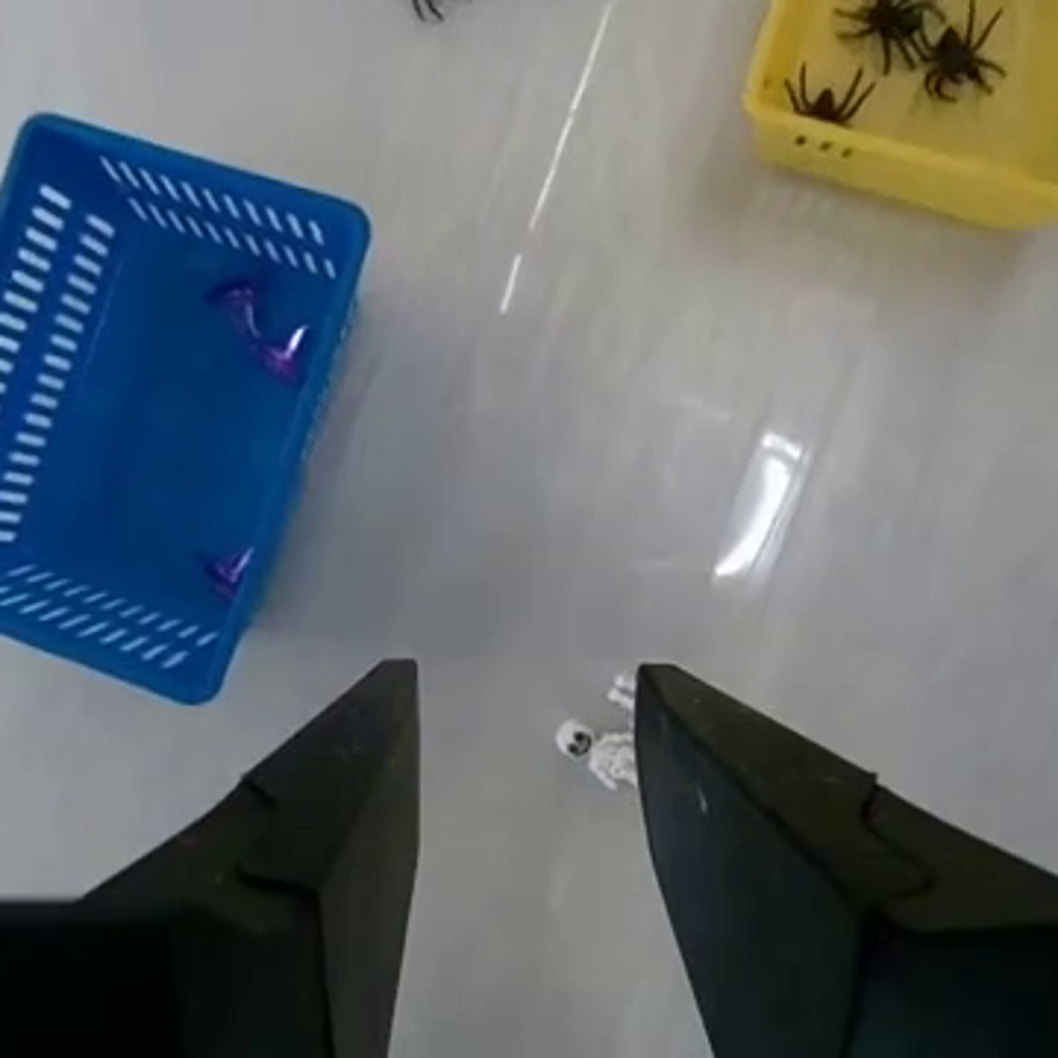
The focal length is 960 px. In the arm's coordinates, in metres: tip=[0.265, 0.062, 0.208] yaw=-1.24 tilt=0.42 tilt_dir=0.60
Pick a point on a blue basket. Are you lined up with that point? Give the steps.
Blue basket: at (119, 404)
Spot straight below the gripper: (550, 631)
Error right in the picture ≈ -0.151 m
Error up in the picture ≈ 0.079 m
Picture right, in the arm's axes = (cos(yaw), sin(yaw)) = (cos(-1.24), sin(-1.24)) = (0.325, -0.946)
Picture up, in the arm's axes = (-sin(yaw), cos(yaw)) = (0.946, 0.325)
Move = error right * picture right + error up * picture up = -0.151 * (0.325, -0.946) + 0.079 * (0.946, 0.325) = (0.026, 0.169) m
Goal = tip + move = (0.265, 0.062) + (0.026, 0.169) = (0.291, 0.231) m
Distance to move = sqrt(0.026^2 + 0.169^2) = 0.171 m
Lined up (within 0.02 m)? 0.171 >= 0.02, so no
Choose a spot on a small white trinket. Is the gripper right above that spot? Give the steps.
Small white trinket: at (589, 739)
Spot straight below the gripper: (550, 631)
Error right in the picture ≈ 0.012 m
Error up in the picture ≈ -0.035 m
Picture right, in the arm's axes = (cos(yaw), sin(yaw)) = (cos(-1.24), sin(-1.24)) = (0.325, -0.946)
Picture up, in the arm's axes = (-sin(yaw), cos(yaw)) = (0.946, 0.325)
Move = error right * picture right + error up * picture up = 0.012 * (0.325, -0.946) + (-0.035) * (0.946, 0.325) = (-0.029, -0.023) m
Goal = tip + move = (0.265, 0.062) + (-0.029, -0.023) = (0.236, 0.039) m
Distance to move = sqrt((-0.029)^2 + (-0.023)^2) = 0.037 m
Lined up (within 0.02 m)? 0.037 >= 0.02, so no
